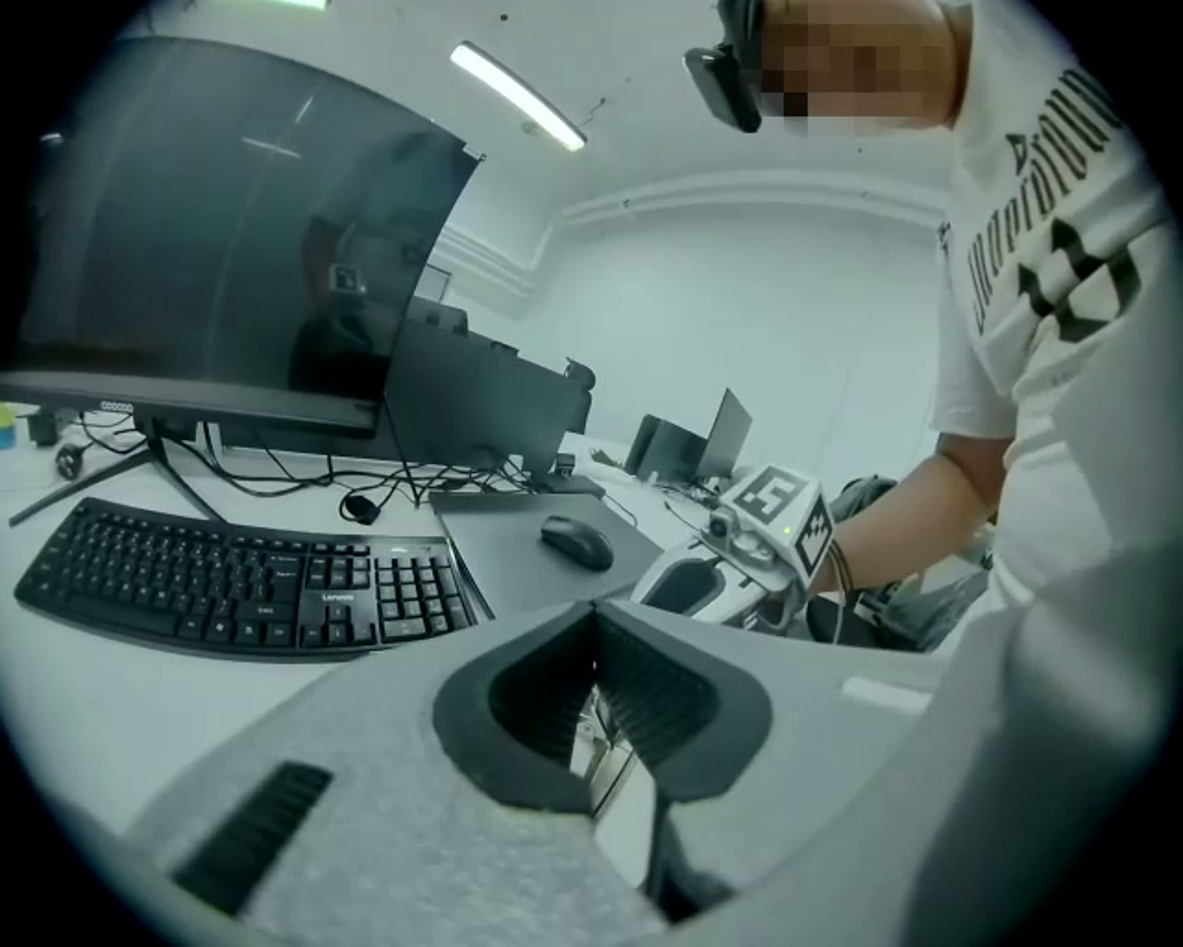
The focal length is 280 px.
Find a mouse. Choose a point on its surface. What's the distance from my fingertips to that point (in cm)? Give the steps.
Where the fingertips would meet: at (610, 596), depth ≈ 11.0 cm
Mouse: at (564, 533), depth ≈ 38.5 cm
Forward = object depth - fingertip depth = 38.5 - 11.0 = 27.5 cm
Right of the fingertips ≈ -4.6 cm
Down from the fingertips ≈ 3.9 cm
Straight-line distance = √(forward² + right² + down²) = √(27.5² + (-4.6)² + 3.9²) = 28.2 cm
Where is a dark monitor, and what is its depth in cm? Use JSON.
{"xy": [732, 422], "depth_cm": 117.7}
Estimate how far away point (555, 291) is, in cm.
302.4
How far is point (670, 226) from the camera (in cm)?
206.9
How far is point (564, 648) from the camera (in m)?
0.079
